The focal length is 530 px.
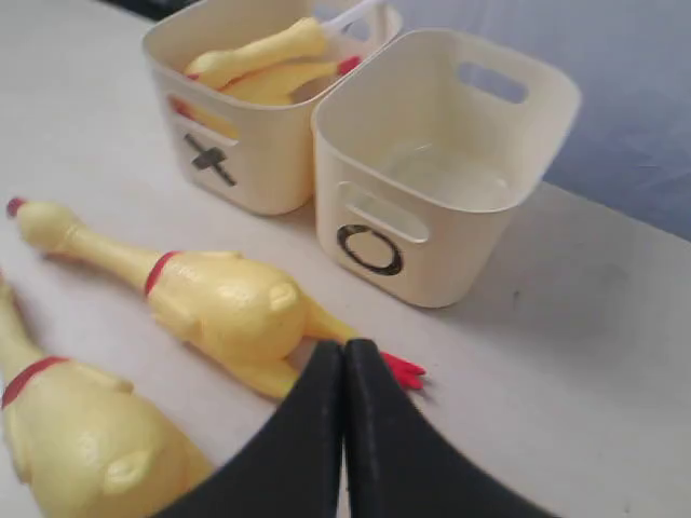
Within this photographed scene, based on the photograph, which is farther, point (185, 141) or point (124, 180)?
point (124, 180)

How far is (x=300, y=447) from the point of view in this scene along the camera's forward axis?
0.075 m

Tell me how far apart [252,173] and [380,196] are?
0.148 meters

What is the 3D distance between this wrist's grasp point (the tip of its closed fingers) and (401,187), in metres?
0.270

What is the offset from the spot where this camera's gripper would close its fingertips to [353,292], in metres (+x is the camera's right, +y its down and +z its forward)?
(0.010, 0.020, 0.369)

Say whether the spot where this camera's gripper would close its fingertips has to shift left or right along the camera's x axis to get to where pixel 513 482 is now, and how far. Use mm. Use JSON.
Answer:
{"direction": "right", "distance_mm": 124}

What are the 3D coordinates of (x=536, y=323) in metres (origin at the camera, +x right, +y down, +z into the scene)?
(0.176, 0.079, 0.488)

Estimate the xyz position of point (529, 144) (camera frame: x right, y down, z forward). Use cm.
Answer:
(19.1, -9.5, 54.9)

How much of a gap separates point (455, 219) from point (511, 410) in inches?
6.68

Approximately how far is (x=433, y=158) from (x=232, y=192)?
24.1 cm

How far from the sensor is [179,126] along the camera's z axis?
1.639ft

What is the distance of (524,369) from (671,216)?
0.373 m

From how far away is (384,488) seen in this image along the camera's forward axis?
0.210ft

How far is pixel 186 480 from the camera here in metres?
0.329

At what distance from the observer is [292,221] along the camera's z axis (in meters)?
0.543

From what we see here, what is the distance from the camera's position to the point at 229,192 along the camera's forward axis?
53.2 cm

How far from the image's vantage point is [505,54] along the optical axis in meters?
0.533

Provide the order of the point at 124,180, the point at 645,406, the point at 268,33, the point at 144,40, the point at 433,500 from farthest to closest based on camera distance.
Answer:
the point at 268,33 > the point at 124,180 > the point at 144,40 > the point at 645,406 > the point at 433,500

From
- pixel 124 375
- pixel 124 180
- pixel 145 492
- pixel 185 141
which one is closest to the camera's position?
pixel 145 492

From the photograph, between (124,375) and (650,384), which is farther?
(650,384)

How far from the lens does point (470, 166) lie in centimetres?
61.6

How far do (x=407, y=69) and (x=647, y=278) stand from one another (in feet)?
1.054

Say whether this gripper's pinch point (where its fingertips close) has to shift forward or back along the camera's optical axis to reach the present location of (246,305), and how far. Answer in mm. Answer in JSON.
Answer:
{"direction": "forward", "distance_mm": 264}

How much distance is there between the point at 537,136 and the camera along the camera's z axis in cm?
53.5

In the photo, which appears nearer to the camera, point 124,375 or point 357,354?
point 357,354

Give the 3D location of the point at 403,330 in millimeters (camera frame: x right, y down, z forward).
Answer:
(52, 83, 467)

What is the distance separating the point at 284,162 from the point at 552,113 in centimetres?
25.8
